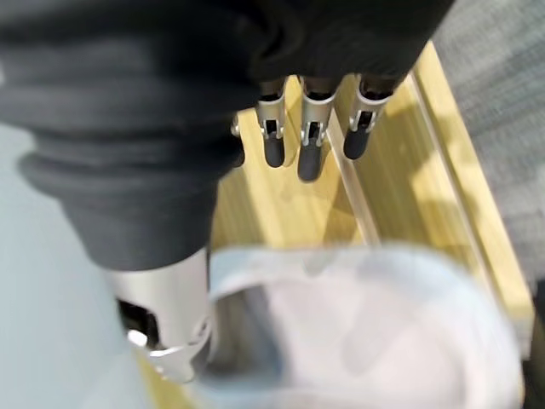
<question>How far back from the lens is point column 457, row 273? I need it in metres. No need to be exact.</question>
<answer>0.15 metres</answer>
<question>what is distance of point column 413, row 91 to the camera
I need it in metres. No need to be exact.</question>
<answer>0.16 metres</answer>
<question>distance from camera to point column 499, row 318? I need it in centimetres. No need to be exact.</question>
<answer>14 centimetres</answer>
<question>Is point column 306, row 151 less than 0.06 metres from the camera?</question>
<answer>no</answer>
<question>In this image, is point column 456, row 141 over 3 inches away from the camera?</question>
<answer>yes</answer>
